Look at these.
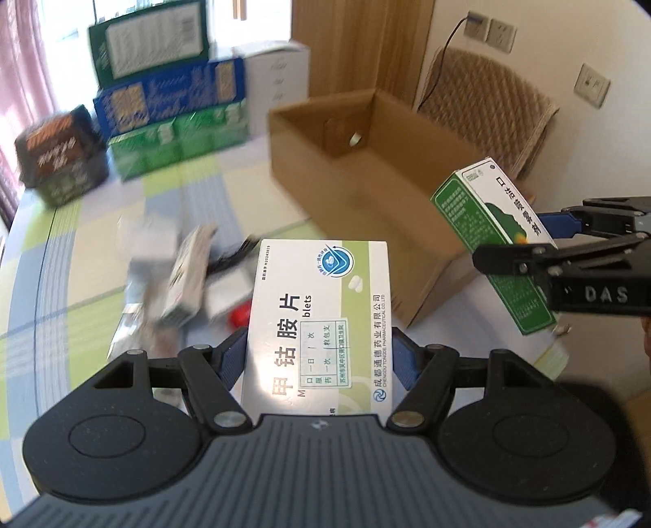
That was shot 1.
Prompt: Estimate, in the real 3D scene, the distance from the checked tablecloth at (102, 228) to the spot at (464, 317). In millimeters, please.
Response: They're about 567 millimeters apart.

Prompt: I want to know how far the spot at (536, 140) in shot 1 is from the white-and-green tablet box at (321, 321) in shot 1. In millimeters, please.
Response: Around 758 millimeters, point to point.

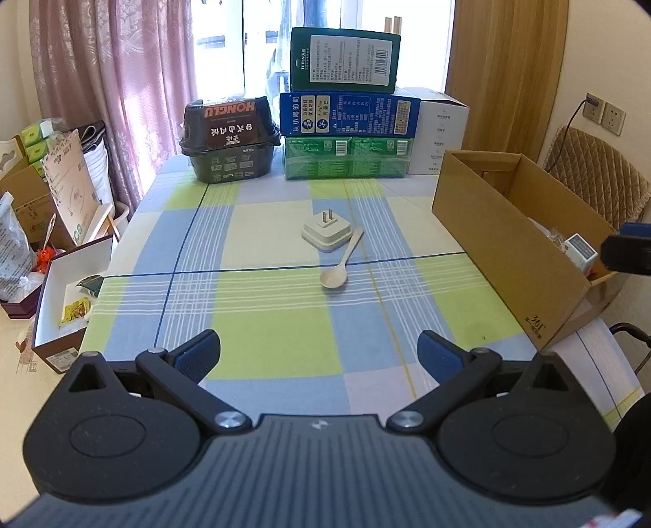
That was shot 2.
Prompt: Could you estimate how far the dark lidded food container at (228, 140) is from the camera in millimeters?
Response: 524 millimeters, roughly.

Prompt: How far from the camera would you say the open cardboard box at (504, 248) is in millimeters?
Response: Around 360 millimeters.

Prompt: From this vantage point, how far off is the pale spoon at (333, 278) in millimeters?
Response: It's about 407 millimeters away.

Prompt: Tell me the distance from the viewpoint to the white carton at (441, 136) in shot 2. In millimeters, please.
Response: I'd say 593 millimeters.

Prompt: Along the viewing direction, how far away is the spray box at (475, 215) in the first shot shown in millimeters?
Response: About 182 millimeters.

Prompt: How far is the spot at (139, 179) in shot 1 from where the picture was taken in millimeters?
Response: 483 millimeters, roughly.

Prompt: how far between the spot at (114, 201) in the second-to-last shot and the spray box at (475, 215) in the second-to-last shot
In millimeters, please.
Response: Just about 549 millimeters.

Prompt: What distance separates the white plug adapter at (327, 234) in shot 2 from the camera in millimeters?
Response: I'd say 440 millimeters.

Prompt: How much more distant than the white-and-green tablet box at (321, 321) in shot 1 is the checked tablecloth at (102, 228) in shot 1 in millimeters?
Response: It's 268 millimeters farther away.

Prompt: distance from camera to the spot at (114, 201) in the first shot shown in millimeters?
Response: Approximately 448 millimeters.

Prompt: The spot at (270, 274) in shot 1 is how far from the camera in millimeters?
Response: Looks like 155 millimeters.

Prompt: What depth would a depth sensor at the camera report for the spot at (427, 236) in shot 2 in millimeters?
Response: I'd say 488 millimeters.

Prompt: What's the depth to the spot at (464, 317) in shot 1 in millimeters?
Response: It's about 355 millimeters away.

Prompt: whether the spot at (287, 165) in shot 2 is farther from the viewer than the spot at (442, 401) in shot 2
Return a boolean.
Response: true

